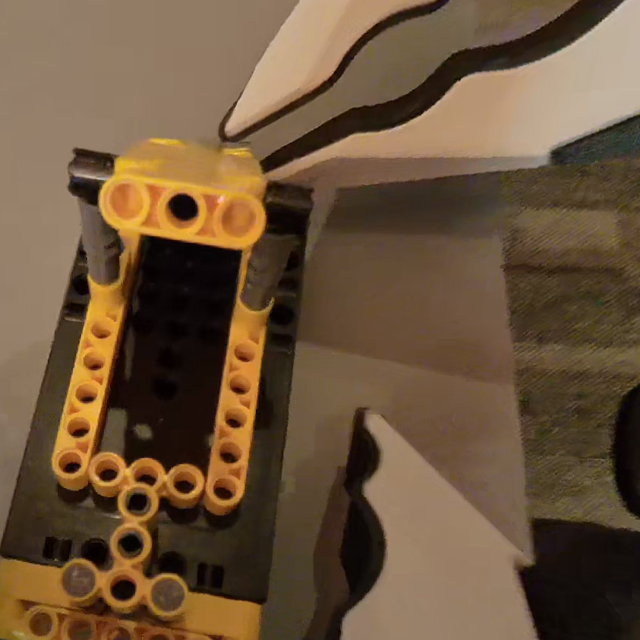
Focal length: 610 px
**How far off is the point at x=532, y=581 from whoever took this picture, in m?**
0.090 meters

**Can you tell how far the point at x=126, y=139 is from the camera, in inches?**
7.9 inches

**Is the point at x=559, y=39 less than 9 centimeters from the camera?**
No

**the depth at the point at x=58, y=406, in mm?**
121 millimeters

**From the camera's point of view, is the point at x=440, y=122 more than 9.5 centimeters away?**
Yes

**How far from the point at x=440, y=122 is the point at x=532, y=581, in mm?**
99 millimeters

